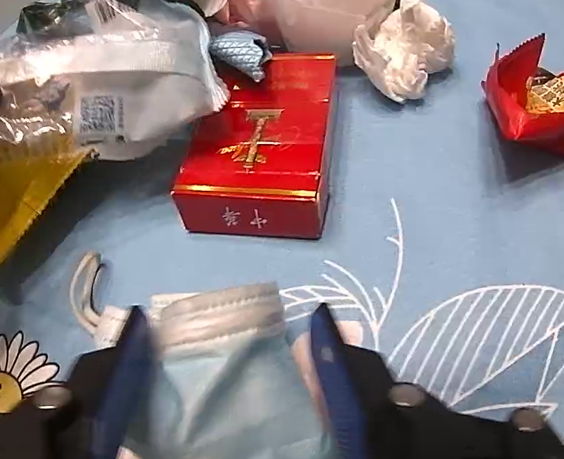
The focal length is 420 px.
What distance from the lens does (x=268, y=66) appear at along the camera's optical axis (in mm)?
189

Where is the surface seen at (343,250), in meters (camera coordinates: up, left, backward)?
(-0.008, -0.023, -0.158)

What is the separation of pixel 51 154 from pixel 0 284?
8.6cm

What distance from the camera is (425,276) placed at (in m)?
0.146

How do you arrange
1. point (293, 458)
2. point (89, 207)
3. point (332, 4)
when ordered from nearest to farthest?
point (293, 458)
point (332, 4)
point (89, 207)

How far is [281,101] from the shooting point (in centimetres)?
17.4

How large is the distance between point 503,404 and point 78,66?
0.185 meters

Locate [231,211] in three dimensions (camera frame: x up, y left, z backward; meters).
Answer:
(0.007, 0.019, -0.157)

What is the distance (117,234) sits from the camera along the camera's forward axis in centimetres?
18.1

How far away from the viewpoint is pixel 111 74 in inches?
5.25

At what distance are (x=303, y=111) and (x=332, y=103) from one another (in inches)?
0.61

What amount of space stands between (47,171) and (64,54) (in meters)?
0.049

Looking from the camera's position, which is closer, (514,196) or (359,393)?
(359,393)

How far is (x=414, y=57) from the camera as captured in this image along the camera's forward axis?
0.177m

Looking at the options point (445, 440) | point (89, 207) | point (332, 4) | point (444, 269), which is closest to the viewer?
point (445, 440)

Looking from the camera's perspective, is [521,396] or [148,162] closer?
[521,396]

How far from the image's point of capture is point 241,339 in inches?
4.10

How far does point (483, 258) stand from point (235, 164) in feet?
0.326

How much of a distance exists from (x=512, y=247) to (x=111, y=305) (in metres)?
0.159

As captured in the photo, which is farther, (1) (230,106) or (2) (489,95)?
(1) (230,106)

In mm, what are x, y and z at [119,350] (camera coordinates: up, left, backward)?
(-29, 38, -93)

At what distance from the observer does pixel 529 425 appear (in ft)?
0.229

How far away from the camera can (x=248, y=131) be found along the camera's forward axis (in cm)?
16.7
